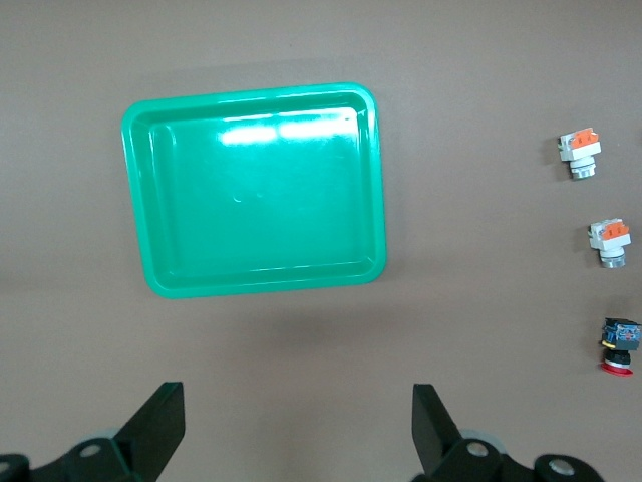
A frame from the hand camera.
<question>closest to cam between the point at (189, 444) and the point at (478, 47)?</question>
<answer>point at (478, 47)</answer>
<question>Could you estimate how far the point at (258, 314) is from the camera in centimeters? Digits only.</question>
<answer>56.8</answer>
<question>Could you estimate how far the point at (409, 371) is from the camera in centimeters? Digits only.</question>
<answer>58.1</answer>
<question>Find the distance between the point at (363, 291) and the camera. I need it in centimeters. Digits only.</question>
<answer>56.2</answer>
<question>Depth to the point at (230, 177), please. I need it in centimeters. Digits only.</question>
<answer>53.4</answer>
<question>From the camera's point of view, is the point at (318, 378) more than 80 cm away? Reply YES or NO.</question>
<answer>NO</answer>
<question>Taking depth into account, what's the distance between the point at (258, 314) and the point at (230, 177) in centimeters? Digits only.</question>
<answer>20.1</answer>
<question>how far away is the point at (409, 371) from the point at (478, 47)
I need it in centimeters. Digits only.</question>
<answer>46.2</answer>
